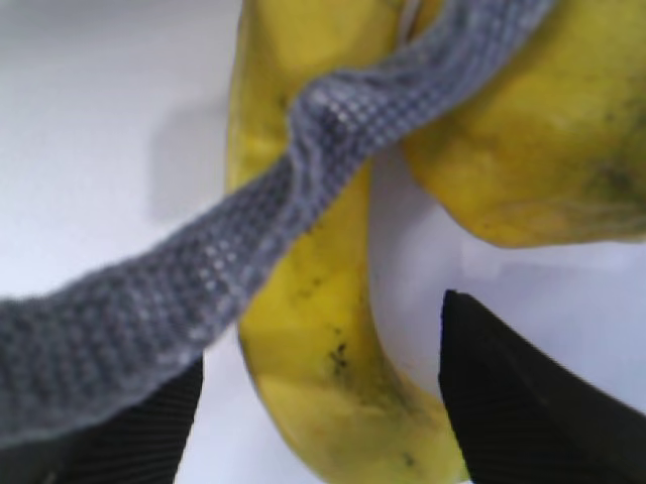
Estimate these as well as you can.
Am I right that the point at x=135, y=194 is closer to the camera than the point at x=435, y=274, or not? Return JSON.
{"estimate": true}
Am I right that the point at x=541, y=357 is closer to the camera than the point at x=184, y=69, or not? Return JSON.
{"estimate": true}
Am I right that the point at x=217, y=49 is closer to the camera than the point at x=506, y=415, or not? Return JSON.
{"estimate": false}
